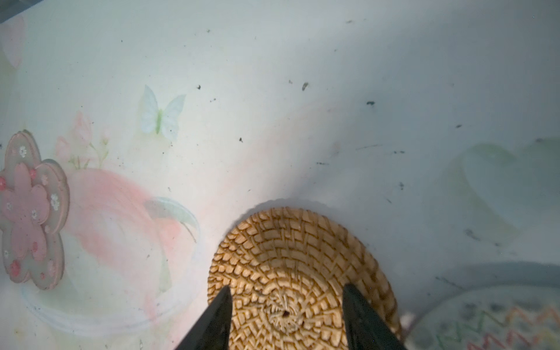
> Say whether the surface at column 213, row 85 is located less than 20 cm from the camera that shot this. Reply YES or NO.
YES.
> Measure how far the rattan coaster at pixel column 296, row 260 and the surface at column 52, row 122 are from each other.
Roughly 26.1 cm in a straight line.
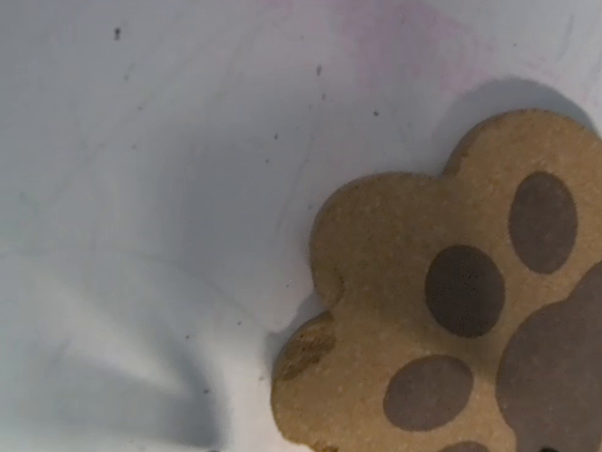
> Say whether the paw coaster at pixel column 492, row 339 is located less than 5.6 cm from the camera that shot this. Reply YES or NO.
NO.
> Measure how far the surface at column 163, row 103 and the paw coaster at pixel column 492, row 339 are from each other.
Roughly 9.5 cm in a straight line.
